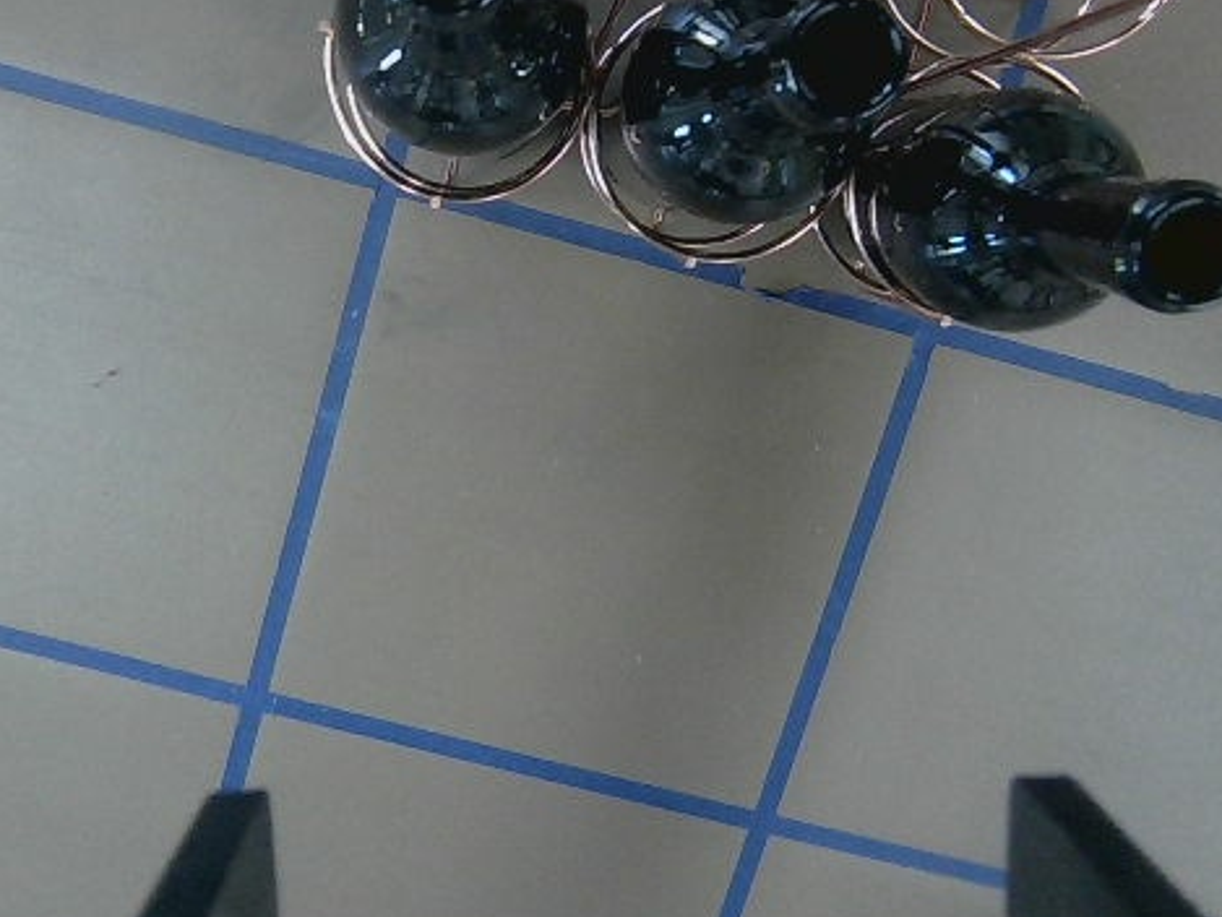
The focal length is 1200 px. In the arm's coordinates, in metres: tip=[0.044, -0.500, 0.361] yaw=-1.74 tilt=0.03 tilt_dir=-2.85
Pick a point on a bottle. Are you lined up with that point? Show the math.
Bottle: at (459, 9)
Where the gripper would land: (560, 400)
Gap right in the image ≈ -0.026 m
Gap up in the image ≈ 0.120 m
Image right, in the arm's axes = (cos(yaw), sin(yaw)) = (cos(-1.74), sin(-1.74)) = (-0.168, -0.986)
Image up, in the arm's axes = (-sin(yaw), cos(yaw)) = (0.986, -0.168)
Move = gap right × image right + gap up × image up = -0.026 × (-0.168, -0.986) + 0.120 × (0.986, -0.168) = (0.123, 0.005) m
New position = tip + move = (0.044, -0.500) + (0.123, 0.005) = (0.167, -0.495) m
Length of the move = √(0.123² + 0.005²) = 0.123 m
Lined up (within 0.02 m)? 0.123 ≥ 0.02, so no
